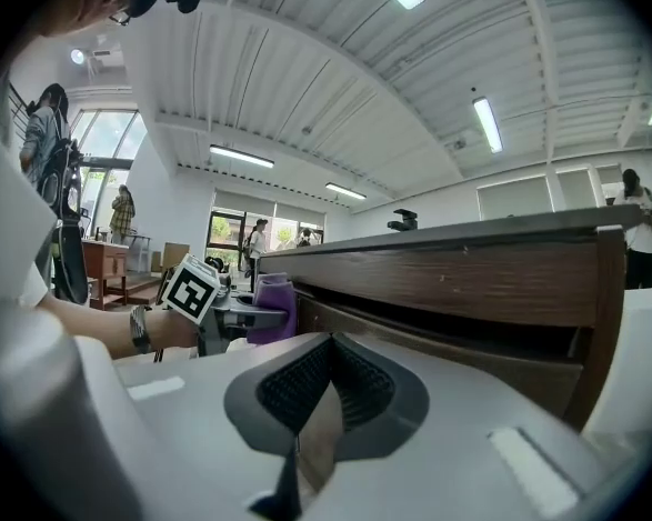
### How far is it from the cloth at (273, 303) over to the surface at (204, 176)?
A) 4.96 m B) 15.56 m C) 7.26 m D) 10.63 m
A)

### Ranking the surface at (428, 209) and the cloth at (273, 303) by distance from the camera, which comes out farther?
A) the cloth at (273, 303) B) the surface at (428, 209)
B)

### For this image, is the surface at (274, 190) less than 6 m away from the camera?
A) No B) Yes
B)

